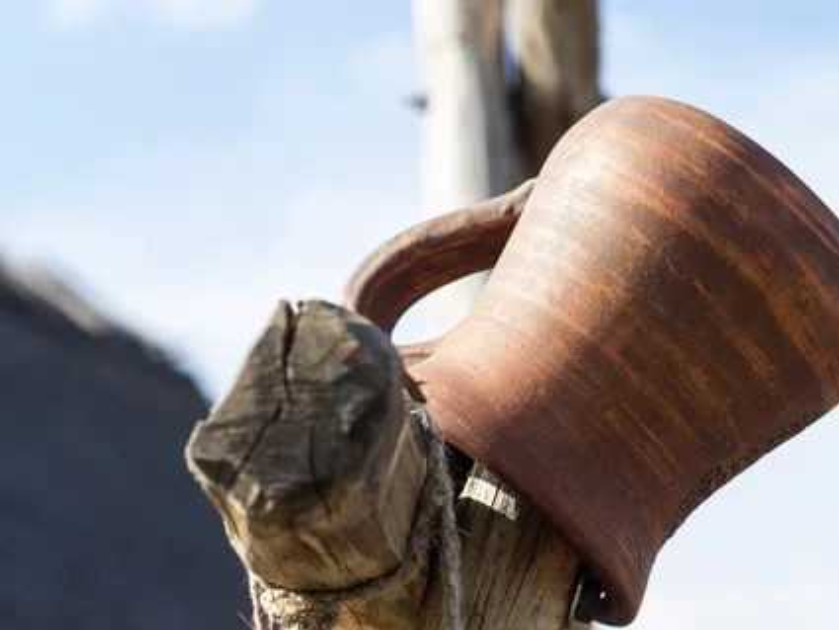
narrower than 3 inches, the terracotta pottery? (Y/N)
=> N
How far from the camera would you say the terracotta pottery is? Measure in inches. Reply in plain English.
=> Close to 25.4 inches.
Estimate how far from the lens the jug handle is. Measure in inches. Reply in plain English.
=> 28.4 inches from the camera.
